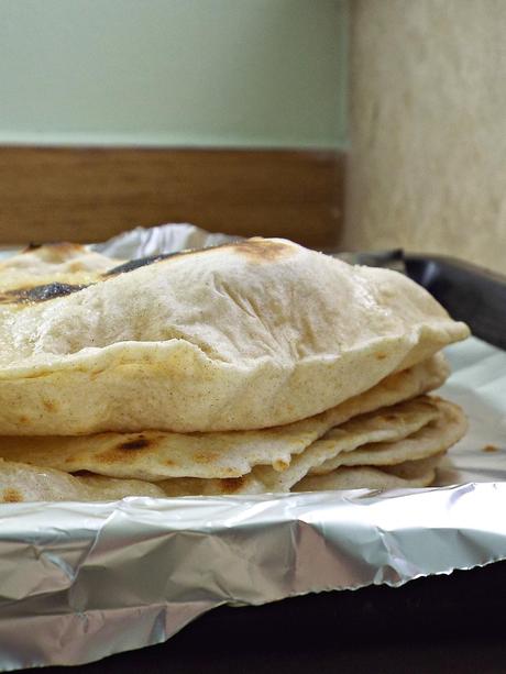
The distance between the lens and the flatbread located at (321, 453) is 19.6 inches.
